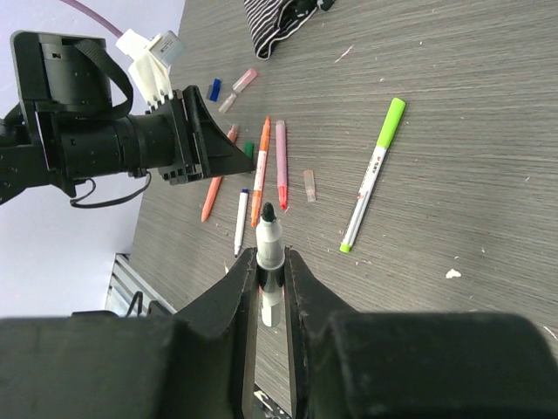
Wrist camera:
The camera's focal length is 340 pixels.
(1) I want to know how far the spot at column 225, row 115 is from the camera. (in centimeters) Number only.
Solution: 49.7
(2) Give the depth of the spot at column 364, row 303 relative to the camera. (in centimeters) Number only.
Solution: 30.2
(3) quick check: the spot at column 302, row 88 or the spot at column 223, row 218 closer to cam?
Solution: spot at column 302, row 88
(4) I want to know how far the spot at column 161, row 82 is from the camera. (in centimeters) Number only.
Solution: 35.5
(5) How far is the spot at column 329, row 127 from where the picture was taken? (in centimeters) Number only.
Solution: 35.5
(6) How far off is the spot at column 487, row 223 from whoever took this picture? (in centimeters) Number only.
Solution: 24.0
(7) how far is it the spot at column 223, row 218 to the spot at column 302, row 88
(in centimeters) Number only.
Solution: 19.7
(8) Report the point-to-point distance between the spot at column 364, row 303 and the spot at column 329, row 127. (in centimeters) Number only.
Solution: 17.8
